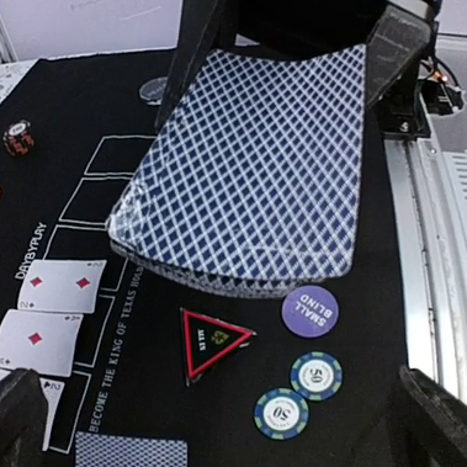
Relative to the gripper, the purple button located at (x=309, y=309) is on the right.
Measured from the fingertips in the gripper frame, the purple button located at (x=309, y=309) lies 0.077 m to the right, 0.147 m down and 0.191 m forward.
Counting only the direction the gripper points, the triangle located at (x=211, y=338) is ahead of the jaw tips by 0.178 m.
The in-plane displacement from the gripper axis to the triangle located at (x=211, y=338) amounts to 0.004 m to the left and 0.165 m down.
